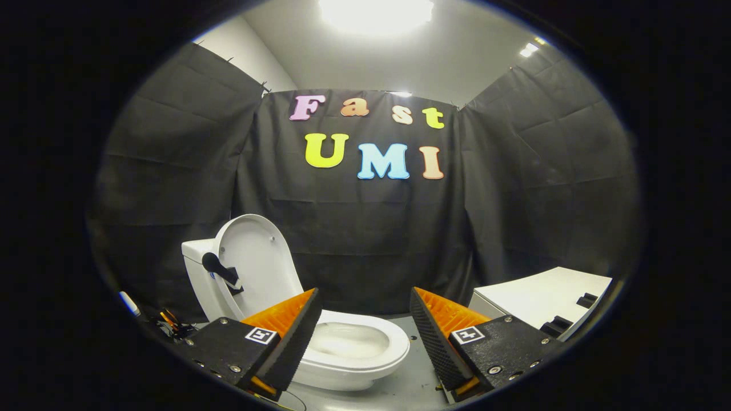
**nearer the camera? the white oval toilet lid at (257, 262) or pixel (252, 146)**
the white oval toilet lid at (257, 262)

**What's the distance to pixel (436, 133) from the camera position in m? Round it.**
1.4 metres

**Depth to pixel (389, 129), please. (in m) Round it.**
1.4 metres

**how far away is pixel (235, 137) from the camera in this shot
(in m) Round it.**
1.1 metres

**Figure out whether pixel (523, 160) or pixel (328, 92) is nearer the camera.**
pixel (523, 160)

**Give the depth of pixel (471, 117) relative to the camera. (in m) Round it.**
1.3 metres

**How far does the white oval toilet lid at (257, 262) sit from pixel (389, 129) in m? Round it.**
1.4 metres

